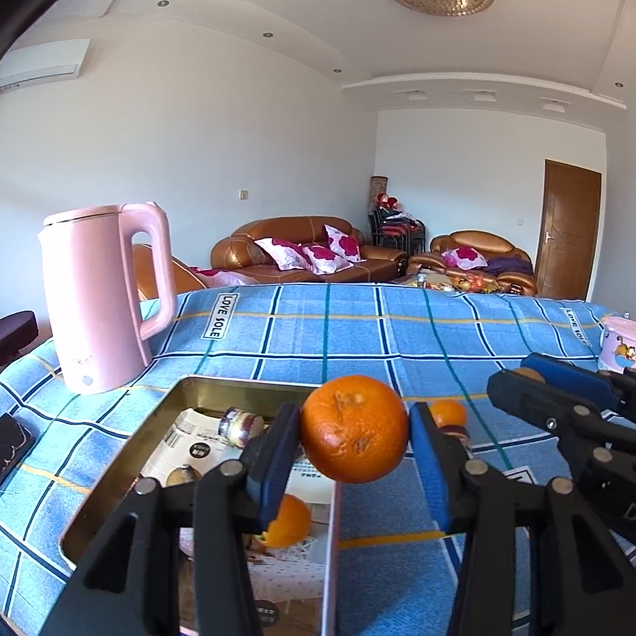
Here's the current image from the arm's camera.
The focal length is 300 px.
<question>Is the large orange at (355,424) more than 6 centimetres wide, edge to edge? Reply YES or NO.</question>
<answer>NO</answer>
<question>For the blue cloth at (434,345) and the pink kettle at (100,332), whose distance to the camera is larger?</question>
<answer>the blue cloth</answer>
